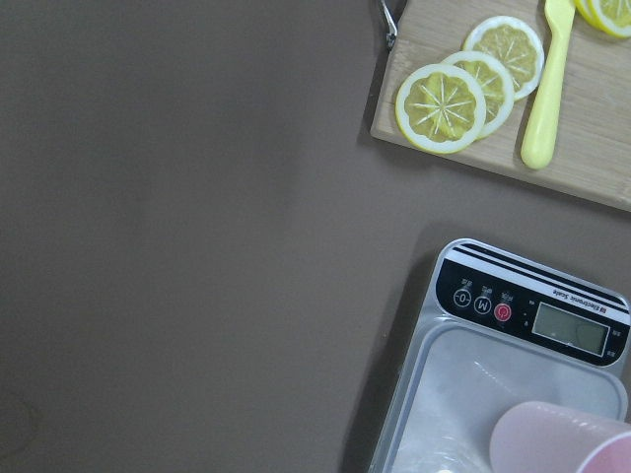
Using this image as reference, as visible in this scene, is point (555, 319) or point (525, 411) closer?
point (525, 411)

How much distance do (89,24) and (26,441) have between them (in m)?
0.266

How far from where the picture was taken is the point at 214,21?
0.998 feet

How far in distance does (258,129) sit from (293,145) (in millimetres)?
25

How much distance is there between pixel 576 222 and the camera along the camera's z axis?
331mm

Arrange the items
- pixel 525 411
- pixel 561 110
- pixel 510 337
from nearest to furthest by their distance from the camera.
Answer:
pixel 525 411 → pixel 510 337 → pixel 561 110

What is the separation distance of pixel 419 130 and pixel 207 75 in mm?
143

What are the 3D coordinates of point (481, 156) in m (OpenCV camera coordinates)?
(0.111, -0.056, 0.307)

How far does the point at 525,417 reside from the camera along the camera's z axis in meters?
0.258

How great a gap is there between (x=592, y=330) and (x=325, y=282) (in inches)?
7.16

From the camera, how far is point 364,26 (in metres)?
0.316

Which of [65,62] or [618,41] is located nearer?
[65,62]

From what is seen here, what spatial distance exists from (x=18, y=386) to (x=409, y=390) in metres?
0.240

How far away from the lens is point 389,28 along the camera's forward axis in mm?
307

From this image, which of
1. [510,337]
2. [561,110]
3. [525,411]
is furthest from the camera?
[561,110]

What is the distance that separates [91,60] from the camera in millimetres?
294

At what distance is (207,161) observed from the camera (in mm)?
301

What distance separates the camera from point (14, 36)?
288 millimetres

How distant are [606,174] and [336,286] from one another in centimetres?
20.3

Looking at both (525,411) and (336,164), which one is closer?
(525,411)

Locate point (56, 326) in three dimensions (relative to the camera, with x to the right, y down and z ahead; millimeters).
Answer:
(-162, 55, 286)

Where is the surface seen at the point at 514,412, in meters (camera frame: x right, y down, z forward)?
(0.117, 0.102, 0.270)

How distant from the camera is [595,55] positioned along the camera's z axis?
31.9 cm
